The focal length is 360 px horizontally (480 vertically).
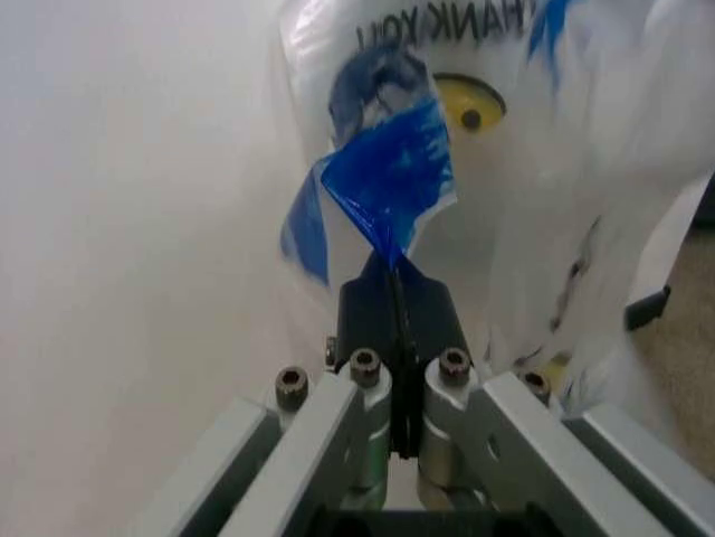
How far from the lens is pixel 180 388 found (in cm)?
42.9

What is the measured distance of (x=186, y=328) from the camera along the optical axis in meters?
0.396

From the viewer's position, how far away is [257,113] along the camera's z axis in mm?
322

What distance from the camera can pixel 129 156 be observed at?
305 millimetres

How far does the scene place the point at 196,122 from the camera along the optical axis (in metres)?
0.309

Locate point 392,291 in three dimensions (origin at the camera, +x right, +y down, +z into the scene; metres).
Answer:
(0.012, 0.005, 0.114)

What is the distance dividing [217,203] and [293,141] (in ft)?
0.279

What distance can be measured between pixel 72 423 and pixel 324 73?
399mm

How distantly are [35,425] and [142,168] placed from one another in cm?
26.4

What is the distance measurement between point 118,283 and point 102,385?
107 mm

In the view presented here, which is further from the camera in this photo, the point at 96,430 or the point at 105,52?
the point at 96,430

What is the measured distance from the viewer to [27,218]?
302 mm

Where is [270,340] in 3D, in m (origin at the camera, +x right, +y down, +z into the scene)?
(-0.101, 0.063, 0.439)

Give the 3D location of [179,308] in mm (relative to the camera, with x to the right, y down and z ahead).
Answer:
(-185, 29, 382)

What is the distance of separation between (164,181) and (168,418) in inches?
9.35

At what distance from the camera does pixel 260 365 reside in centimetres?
45.1

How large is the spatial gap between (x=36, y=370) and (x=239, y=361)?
19.8 cm

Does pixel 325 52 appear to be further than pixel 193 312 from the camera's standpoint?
No

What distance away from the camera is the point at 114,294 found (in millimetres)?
354

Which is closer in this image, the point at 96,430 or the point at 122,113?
the point at 122,113

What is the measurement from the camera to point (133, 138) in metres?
0.300
